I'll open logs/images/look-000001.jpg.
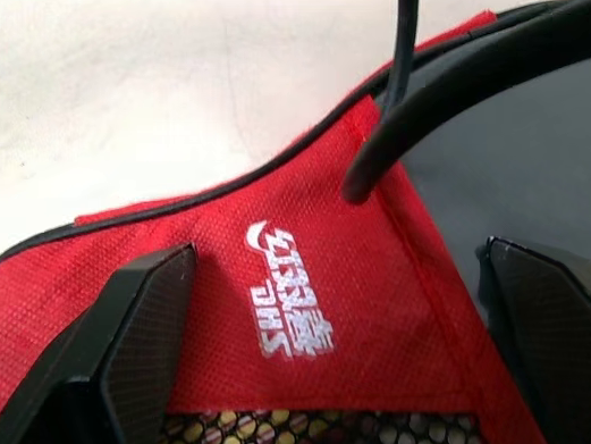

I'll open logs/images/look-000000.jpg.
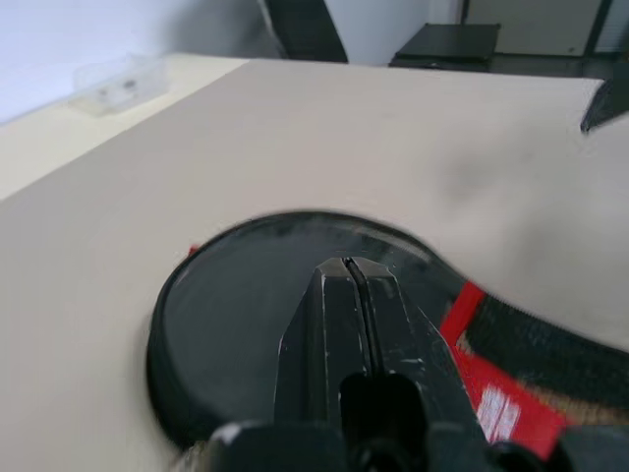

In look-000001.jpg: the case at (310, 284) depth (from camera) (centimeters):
10
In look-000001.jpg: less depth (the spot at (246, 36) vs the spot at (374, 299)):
spot at (374, 299)
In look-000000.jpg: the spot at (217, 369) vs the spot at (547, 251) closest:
spot at (217, 369)
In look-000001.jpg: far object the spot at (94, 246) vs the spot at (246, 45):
spot at (246, 45)
